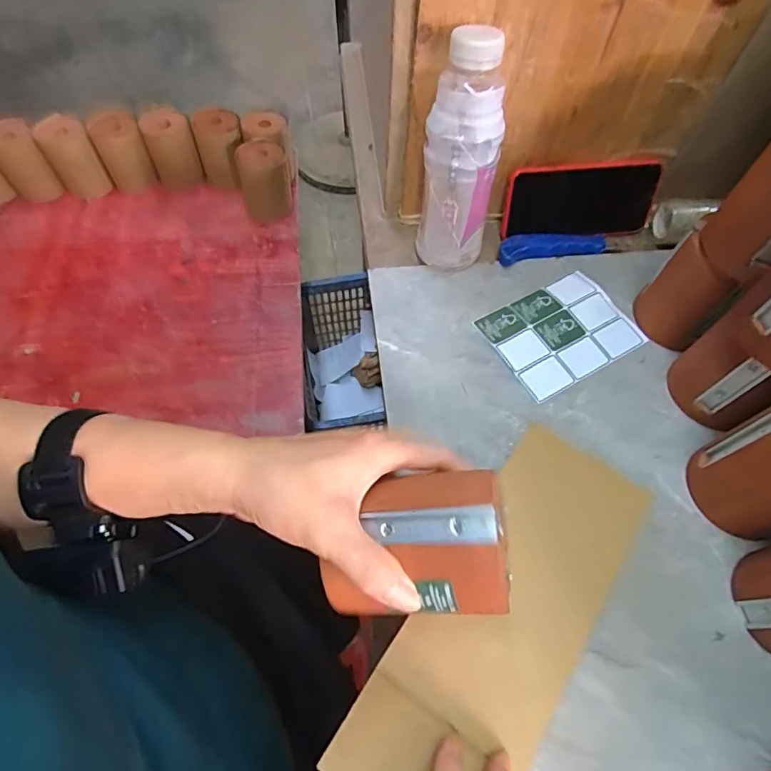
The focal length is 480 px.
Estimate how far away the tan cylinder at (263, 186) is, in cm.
85.2
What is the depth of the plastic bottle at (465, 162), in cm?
42.4
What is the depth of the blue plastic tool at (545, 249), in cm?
50.7
